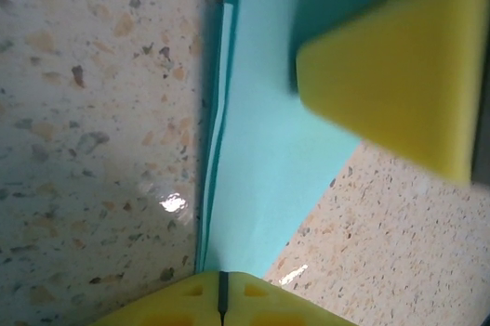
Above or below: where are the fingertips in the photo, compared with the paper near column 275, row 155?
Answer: below
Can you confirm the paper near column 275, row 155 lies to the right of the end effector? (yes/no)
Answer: yes
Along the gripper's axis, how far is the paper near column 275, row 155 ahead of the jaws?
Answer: approximately 1.9 cm
